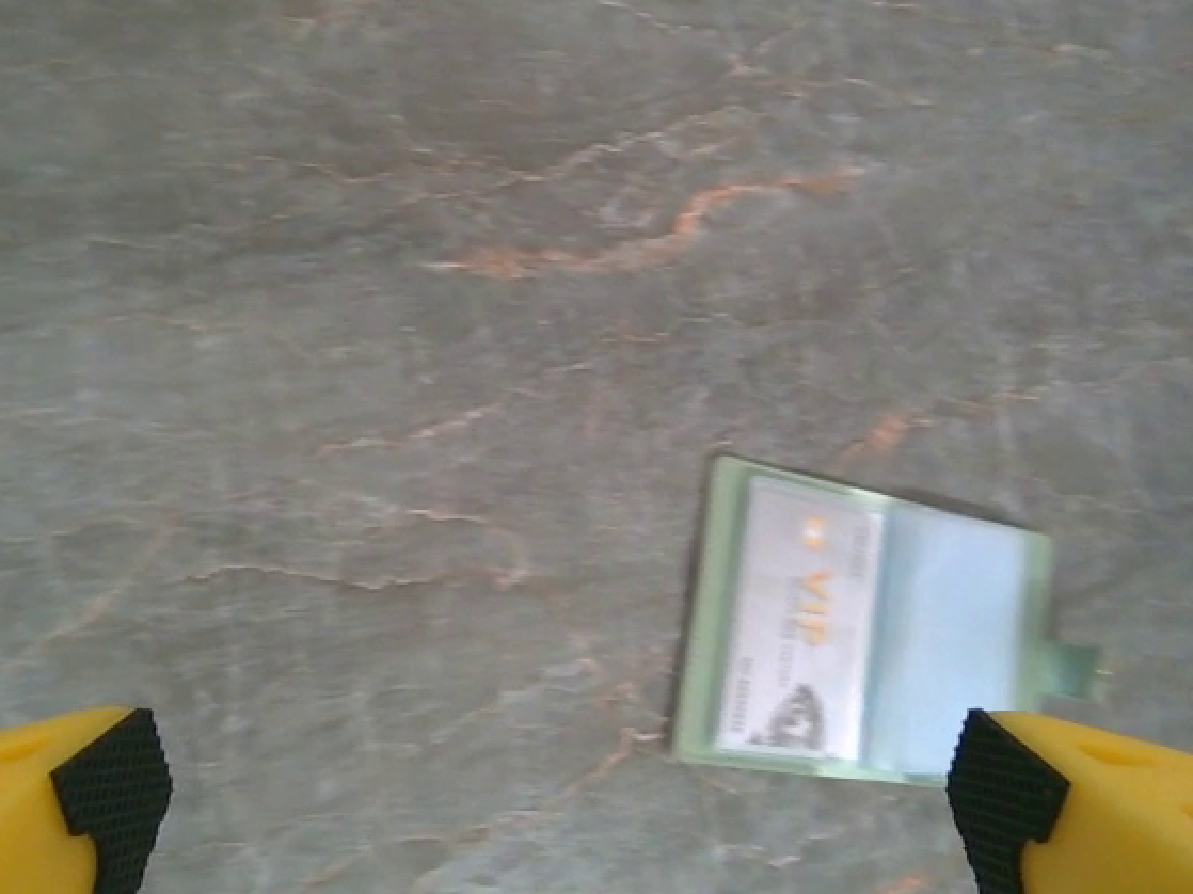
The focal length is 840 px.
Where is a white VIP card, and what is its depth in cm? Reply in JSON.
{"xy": [809, 543], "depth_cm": 30.1}
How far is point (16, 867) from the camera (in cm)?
7.0
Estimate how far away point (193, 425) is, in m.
0.24
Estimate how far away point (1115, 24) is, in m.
0.39
